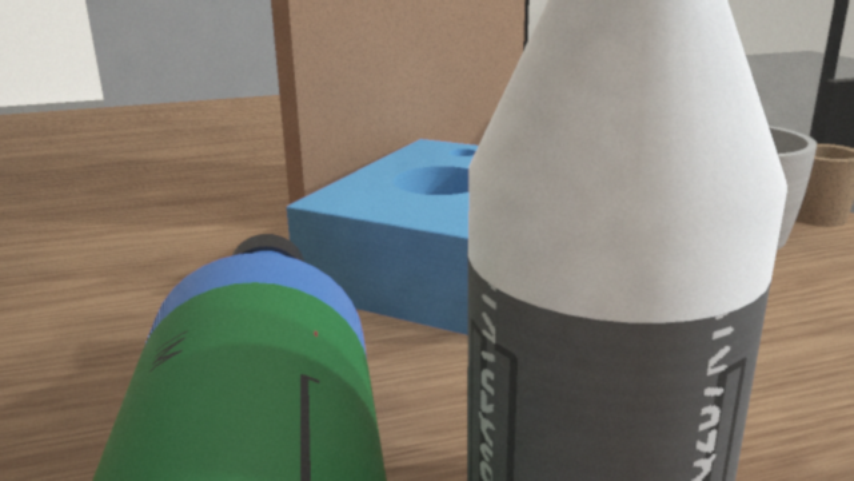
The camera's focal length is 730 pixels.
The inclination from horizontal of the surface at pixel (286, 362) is 21 degrees.
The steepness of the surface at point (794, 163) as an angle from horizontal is 89 degrees.
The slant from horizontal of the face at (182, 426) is 12 degrees.
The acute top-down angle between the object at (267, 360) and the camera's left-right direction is 81 degrees.
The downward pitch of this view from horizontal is 22 degrees.
